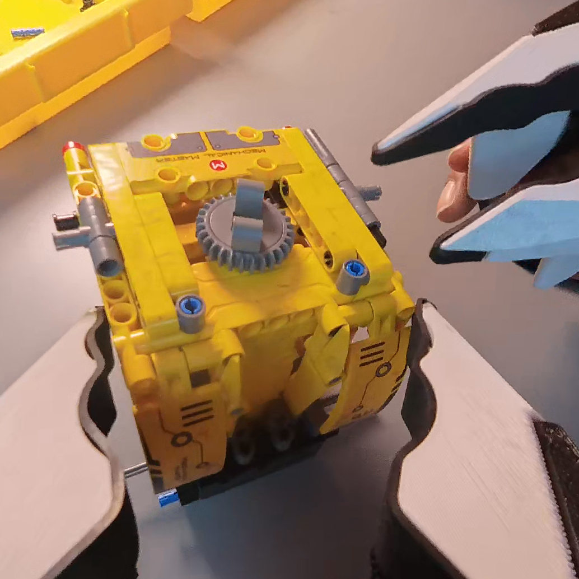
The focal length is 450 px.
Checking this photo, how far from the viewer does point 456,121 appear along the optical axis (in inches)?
6.03

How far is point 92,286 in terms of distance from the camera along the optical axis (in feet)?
0.806

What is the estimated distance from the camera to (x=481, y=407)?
0.093 metres

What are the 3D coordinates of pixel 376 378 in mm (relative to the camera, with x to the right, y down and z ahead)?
(28, 32, 151)

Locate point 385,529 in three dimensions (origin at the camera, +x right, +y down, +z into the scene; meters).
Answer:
(0.016, 0.041, 0.072)

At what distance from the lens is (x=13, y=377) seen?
0.687 feet

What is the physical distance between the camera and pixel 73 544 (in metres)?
0.059

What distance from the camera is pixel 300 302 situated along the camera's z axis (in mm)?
129

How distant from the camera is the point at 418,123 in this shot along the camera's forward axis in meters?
0.153

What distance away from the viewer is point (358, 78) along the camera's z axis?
1.246ft

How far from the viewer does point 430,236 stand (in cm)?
29.2
